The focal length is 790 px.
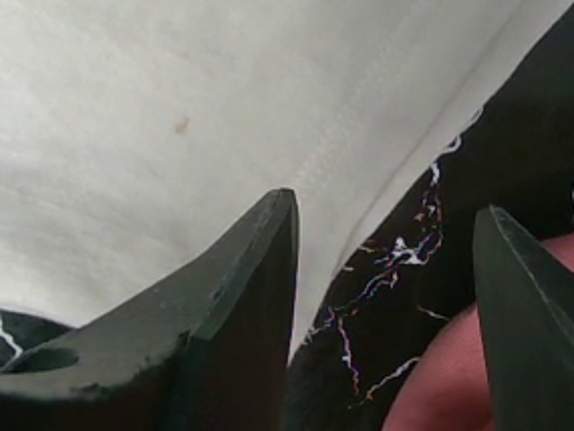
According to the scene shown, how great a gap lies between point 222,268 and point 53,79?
7.8cm

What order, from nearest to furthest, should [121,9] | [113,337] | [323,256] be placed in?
[113,337], [121,9], [323,256]

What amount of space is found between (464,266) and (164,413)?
0.165 metres

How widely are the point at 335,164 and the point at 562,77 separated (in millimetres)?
60

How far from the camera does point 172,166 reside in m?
0.186

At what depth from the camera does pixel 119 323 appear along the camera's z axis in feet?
0.306

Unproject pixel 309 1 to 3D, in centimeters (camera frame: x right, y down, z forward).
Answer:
(0.5, -4.5, 16.2)

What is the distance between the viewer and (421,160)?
0.194 meters

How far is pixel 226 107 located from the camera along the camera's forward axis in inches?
6.95

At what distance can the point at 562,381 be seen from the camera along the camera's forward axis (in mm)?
74

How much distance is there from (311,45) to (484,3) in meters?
0.039

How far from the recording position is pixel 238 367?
3.90 inches

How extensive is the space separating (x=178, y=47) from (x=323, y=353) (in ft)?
0.363

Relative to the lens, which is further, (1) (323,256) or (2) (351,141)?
(1) (323,256)

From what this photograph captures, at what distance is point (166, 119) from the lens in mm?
177

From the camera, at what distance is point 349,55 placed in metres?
0.171

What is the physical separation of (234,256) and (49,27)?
0.074 m

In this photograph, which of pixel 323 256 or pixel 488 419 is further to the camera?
pixel 488 419

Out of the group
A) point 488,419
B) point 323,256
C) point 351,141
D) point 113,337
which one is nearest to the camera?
point 113,337

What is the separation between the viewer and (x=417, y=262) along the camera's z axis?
0.722ft

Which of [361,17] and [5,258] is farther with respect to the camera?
[5,258]

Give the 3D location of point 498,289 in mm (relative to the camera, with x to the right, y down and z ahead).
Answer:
(32, 11, 119)

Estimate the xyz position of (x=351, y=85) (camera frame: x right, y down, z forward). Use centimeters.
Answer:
(1.5, -2.9, 17.6)
